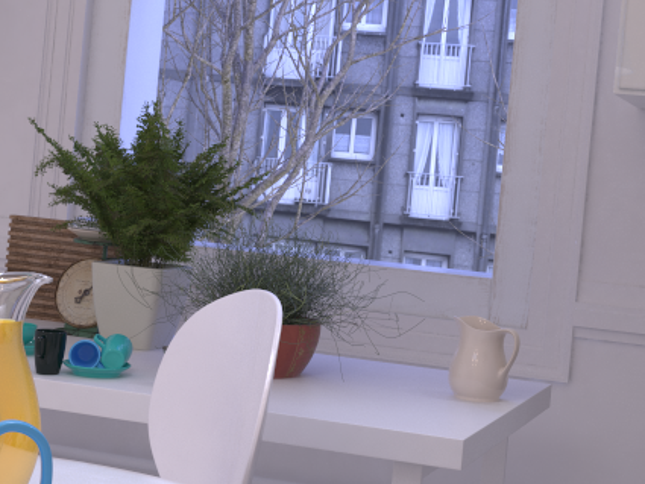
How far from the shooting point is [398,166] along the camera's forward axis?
22.1 feet

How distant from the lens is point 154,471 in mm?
3421

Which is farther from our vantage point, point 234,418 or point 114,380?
point 114,380

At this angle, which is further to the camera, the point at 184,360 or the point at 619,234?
the point at 619,234

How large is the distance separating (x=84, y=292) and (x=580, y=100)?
120 cm

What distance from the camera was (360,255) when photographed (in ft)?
22.4

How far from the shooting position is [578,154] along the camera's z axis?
3.07 m

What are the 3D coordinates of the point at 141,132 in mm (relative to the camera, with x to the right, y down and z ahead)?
(-355, -218, 2712)

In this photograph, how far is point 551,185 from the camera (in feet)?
10.2

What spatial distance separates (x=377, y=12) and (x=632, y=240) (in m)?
3.92

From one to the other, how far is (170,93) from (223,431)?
5.28 meters

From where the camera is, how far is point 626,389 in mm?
3053

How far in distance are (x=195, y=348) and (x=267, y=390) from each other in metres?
0.36

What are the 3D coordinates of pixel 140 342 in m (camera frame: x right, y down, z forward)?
(-0.37, 0.21, 2.85)

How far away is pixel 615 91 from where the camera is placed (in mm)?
2669

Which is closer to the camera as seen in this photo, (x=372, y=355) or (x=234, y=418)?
(x=234, y=418)

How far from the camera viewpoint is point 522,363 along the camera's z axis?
3132mm

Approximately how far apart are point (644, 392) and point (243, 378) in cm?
134

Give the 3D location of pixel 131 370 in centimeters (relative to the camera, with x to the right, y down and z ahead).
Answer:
(-35, 24, 258)

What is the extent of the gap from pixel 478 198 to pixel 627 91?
3.94 m

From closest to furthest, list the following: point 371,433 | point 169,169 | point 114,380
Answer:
point 371,433
point 114,380
point 169,169

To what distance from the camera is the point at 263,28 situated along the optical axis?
698 centimetres

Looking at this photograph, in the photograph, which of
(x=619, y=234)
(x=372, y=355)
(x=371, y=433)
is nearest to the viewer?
(x=371, y=433)
